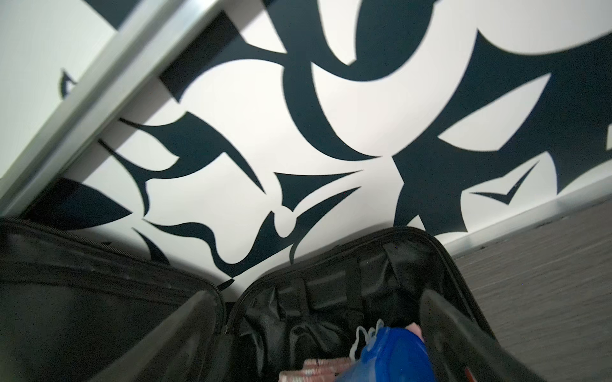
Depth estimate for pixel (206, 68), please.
8.3 inches
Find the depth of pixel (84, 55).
7.7 inches
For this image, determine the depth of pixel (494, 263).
11.3 inches
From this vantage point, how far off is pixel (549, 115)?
9.9 inches
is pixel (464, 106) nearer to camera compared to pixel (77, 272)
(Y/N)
Y
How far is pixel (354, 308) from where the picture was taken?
11.4 inches
